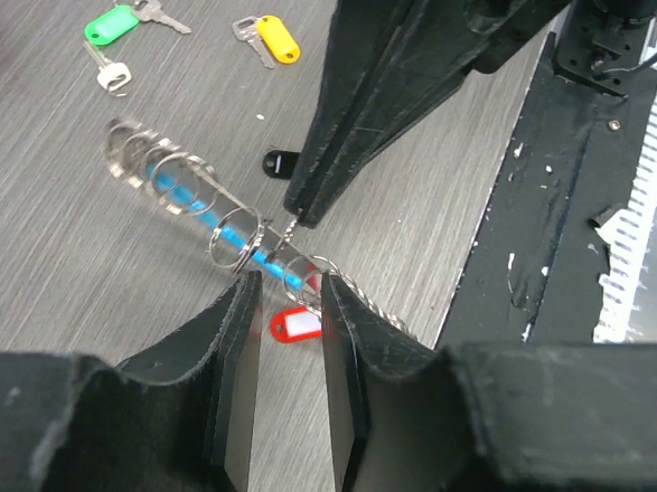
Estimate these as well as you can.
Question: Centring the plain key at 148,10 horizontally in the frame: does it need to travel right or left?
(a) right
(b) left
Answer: a

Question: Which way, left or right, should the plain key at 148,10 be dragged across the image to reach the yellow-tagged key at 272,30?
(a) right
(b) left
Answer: a

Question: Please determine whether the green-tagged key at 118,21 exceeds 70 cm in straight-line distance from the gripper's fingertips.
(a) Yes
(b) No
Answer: b

